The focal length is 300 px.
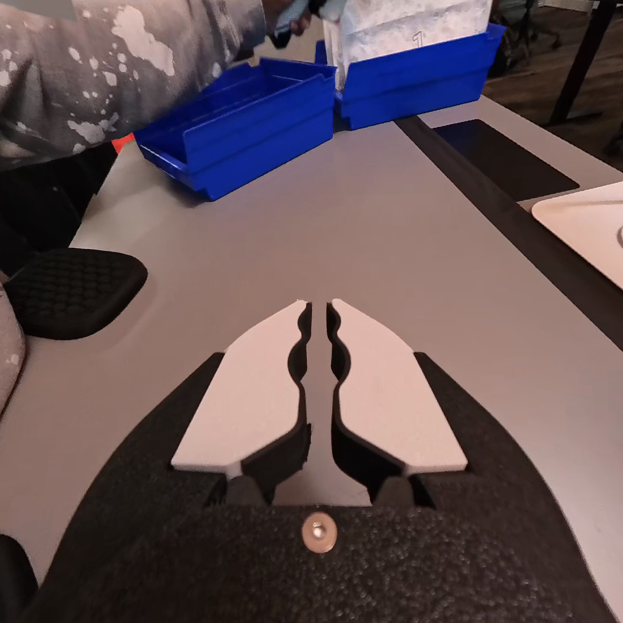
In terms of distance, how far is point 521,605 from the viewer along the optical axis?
39 millimetres

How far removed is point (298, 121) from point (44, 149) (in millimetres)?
345

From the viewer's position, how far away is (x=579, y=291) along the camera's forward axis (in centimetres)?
27.4

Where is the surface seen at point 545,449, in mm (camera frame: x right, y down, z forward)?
(161, 95, 196)

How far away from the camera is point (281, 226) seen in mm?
410

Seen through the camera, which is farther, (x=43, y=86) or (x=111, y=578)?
(x=43, y=86)

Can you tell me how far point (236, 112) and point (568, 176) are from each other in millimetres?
452

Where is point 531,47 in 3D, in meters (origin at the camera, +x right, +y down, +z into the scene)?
(2.250, -2.670, 3.071)

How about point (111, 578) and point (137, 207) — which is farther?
point (137, 207)

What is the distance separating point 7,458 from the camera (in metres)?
0.25

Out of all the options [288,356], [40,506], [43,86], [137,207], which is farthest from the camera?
[137,207]

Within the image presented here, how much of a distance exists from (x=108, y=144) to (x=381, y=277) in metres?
0.98

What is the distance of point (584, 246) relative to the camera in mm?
305

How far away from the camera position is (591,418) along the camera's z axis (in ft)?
0.67

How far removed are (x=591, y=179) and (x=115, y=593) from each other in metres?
0.56

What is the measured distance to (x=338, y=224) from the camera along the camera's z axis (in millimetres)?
394

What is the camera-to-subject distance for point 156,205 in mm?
493

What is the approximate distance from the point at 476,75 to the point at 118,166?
27.73 inches

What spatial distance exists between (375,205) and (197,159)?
251 mm

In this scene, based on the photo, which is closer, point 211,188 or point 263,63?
point 211,188

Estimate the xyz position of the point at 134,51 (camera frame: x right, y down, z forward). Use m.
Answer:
(-0.216, -0.318, 0.386)

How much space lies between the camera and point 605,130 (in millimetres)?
1841

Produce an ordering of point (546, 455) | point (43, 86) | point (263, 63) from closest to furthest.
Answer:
point (546, 455)
point (43, 86)
point (263, 63)
